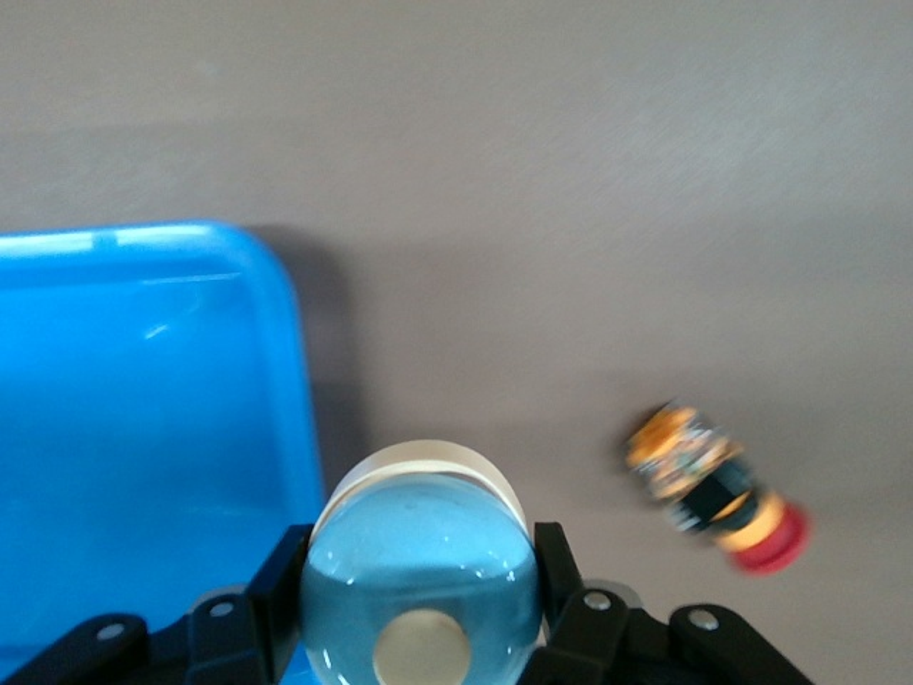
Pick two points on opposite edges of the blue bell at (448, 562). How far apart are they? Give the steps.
Physical size ≈ 5.3 cm
Opposite edges: (305, 562), (535, 562)
Size in the image = 535 − 305 = 230 px
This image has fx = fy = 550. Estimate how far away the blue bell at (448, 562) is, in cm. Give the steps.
Depth = focal length × physical size / size in the image = 550 × 5.3 / 230 = 12.7 cm
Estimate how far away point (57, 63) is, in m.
0.229
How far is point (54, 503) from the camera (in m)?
0.275
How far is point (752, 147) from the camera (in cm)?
22.9
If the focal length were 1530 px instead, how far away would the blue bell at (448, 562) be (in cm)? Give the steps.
Depth = focal length × physical size / size in the image = 1530 × 5.3 / 230 = 35.3 cm
